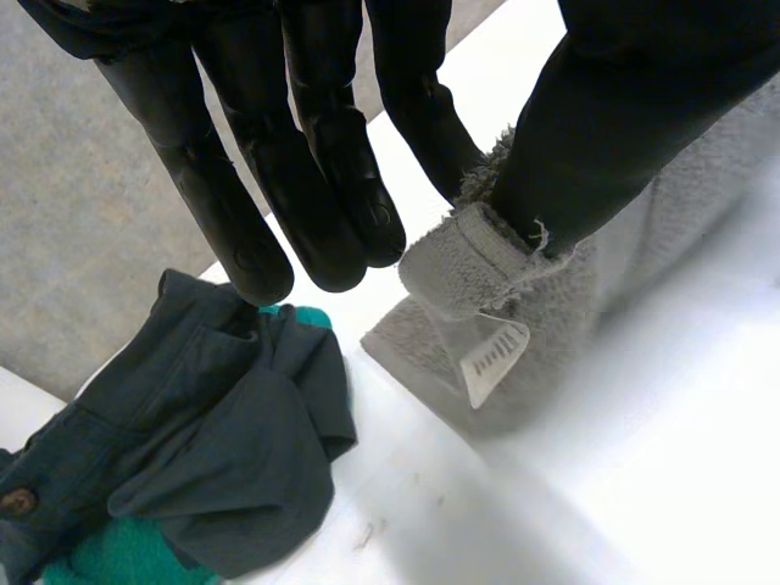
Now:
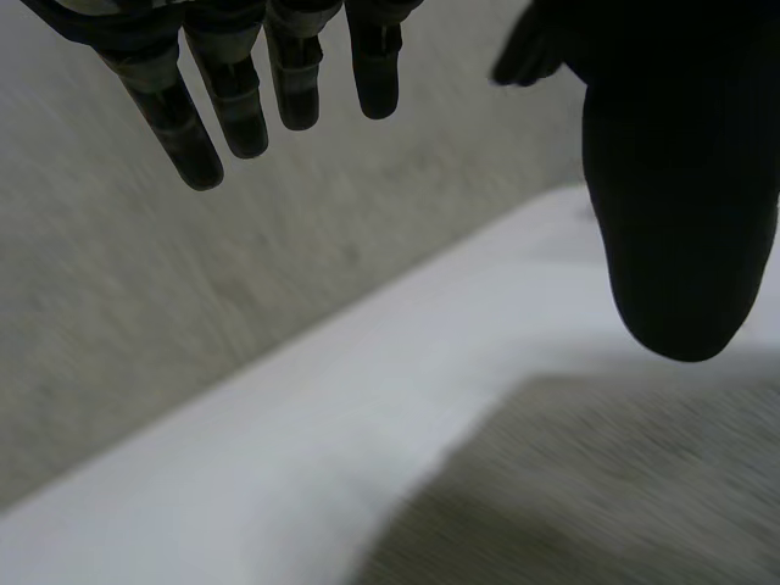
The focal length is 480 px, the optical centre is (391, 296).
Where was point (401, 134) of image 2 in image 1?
out of view
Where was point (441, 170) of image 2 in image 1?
out of view
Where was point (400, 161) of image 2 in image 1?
out of view
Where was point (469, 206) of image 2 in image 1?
out of view
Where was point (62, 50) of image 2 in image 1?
out of view
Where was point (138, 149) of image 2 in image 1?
out of view
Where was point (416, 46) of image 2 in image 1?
out of view
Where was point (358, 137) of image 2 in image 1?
out of view
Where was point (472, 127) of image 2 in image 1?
out of view
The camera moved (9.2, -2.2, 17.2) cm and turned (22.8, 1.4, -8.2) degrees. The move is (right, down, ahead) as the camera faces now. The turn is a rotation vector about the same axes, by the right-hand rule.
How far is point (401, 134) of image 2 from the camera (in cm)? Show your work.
Match in image 1: out of view, so can't triangulate
Depth by eye: about 76.4 cm
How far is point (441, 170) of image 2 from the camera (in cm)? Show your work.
Match in image 1: out of view, so can't triangulate
Depth by eye: about 80.7 cm
